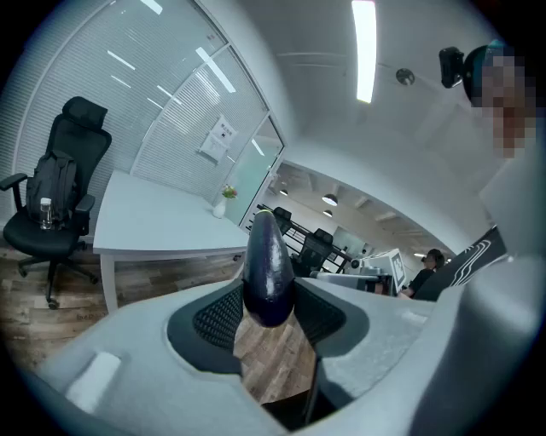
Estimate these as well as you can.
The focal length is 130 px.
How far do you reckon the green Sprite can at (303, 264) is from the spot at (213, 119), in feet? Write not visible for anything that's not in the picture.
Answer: not visible
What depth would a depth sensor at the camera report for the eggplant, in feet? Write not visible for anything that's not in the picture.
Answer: About 0.3 ft.
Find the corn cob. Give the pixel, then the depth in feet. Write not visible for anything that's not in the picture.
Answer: not visible
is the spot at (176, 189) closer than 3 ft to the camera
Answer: No.
